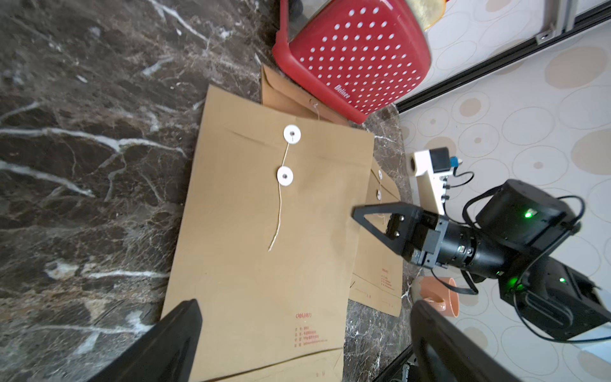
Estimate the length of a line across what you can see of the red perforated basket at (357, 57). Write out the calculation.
Actual span: about 26.8 cm
Opposite edges: (277, 61), (430, 61)
Apparent span = 430 - 277 = 153 px
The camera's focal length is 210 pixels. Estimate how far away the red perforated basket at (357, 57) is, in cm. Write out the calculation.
Depth = focal length * actual span / apparent span = 210 * 26.8 / 153 = 36.8 cm
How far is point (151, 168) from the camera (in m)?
0.212
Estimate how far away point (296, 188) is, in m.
0.297
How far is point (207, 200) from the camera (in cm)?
23.7
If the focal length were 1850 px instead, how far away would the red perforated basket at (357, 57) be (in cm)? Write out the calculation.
Depth = focal length * actual span / apparent span = 1850 * 26.8 / 153 = 324.1 cm
